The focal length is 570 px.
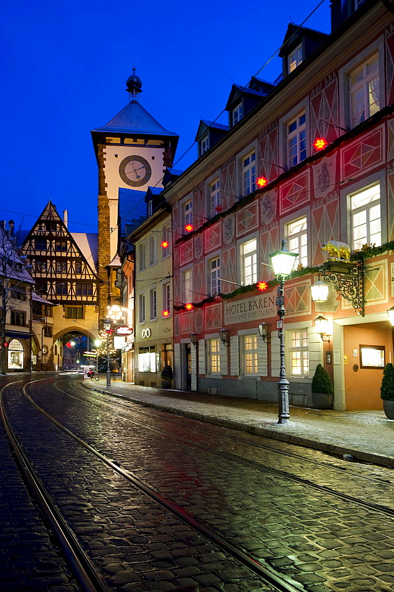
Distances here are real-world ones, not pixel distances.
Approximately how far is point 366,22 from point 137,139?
51.4 metres

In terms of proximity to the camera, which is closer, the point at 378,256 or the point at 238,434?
the point at 238,434

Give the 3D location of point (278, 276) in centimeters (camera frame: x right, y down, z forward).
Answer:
(197, -48, 1373)

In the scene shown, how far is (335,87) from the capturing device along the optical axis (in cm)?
1705

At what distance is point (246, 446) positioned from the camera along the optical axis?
10.3 m

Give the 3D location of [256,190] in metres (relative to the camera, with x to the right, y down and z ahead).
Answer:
(2.21, -3.93, 21.20)

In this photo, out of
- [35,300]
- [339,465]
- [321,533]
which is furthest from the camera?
[35,300]

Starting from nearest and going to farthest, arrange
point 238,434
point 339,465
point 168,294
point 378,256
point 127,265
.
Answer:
point 339,465 → point 238,434 → point 378,256 → point 168,294 → point 127,265

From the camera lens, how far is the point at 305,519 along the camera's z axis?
562 cm

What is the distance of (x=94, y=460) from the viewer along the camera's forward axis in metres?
8.76

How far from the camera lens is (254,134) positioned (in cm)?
2191

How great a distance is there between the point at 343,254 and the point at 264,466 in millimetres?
8395

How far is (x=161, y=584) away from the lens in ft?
13.0

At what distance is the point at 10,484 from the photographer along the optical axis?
23.1 feet

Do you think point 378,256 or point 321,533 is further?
point 378,256

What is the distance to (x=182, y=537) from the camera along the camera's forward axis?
4.99 m

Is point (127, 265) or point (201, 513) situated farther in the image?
point (127, 265)

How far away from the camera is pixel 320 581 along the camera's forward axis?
405 centimetres

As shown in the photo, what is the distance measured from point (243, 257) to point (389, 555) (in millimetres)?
18747

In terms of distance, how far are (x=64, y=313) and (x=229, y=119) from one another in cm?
5655

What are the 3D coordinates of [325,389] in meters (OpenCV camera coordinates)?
(3.74, 2.73, 16.55)

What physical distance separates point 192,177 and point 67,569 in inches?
976

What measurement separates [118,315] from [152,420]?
2764cm
